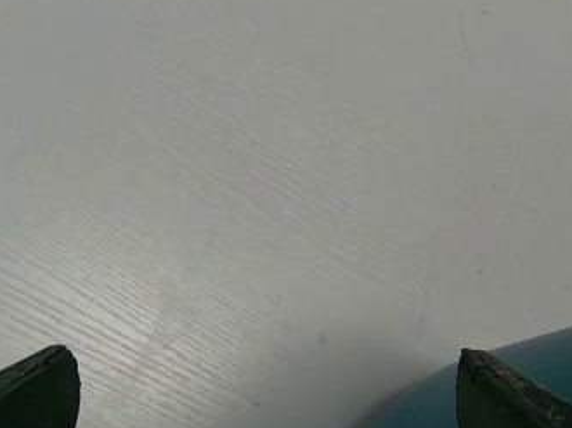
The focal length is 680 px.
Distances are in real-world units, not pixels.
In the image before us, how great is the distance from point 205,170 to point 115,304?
0.088 meters

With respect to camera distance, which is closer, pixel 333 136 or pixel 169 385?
pixel 169 385

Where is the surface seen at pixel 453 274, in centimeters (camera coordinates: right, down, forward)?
(10.2, 3.7, 41.3)

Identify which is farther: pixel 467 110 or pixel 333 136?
pixel 467 110

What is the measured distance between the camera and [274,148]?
392 millimetres

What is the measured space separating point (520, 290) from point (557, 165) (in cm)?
10.1

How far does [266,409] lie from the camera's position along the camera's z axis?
34.1 cm

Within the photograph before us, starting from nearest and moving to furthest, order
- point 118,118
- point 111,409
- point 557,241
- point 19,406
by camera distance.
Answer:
point 19,406 < point 111,409 < point 118,118 < point 557,241

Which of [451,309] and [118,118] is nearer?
[118,118]

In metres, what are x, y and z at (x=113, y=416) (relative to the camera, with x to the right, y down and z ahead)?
(-0.081, 0.095, 0.312)

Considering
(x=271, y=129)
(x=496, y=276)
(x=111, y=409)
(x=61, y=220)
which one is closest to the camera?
(x=111, y=409)

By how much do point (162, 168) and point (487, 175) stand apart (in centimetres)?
21.4

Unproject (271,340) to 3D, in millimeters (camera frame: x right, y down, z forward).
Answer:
(-8, 67, 355)

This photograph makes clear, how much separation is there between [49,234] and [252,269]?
0.104 metres

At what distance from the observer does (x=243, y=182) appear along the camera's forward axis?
0.378 metres

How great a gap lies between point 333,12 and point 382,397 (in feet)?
0.781

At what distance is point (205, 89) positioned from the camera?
38.7cm

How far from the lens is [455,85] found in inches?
18.10

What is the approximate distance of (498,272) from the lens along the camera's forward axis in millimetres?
427

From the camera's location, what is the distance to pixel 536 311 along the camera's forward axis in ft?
1.409

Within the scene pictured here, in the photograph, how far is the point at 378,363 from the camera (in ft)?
1.228

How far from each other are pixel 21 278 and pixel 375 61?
0.251 m

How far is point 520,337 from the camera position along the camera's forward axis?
0.418 m
